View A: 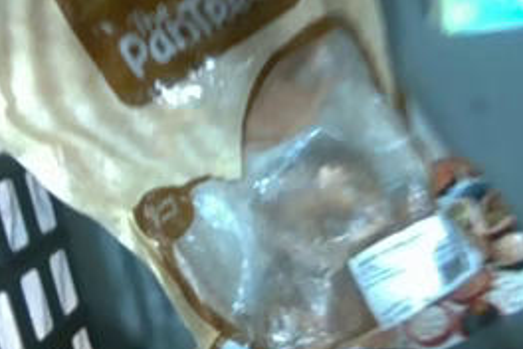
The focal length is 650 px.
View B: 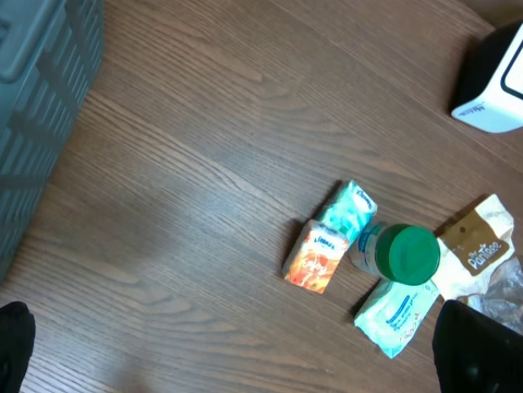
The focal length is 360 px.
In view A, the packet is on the left.
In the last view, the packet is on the right.
